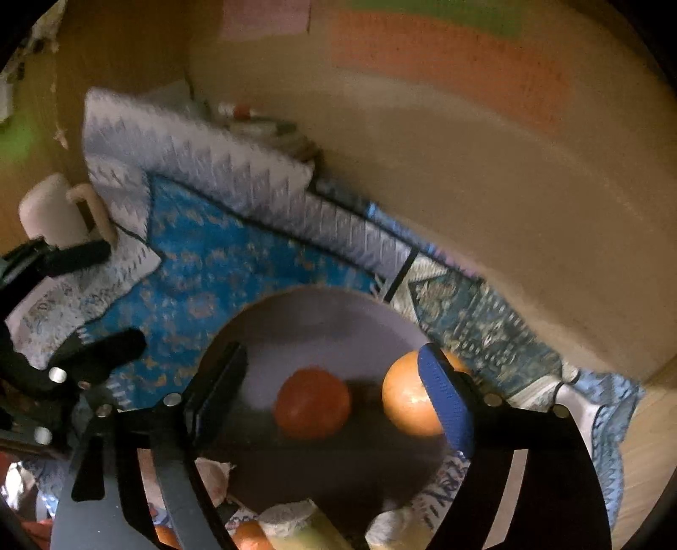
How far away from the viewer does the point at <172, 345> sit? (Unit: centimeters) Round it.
20 centimeters
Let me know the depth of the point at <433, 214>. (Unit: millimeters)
230 millimeters
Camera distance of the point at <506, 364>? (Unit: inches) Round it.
9 inches
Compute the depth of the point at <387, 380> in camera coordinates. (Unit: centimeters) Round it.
16 centimeters
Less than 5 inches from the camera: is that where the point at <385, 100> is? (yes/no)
no
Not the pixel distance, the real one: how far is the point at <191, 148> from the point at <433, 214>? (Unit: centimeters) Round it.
22 centimeters
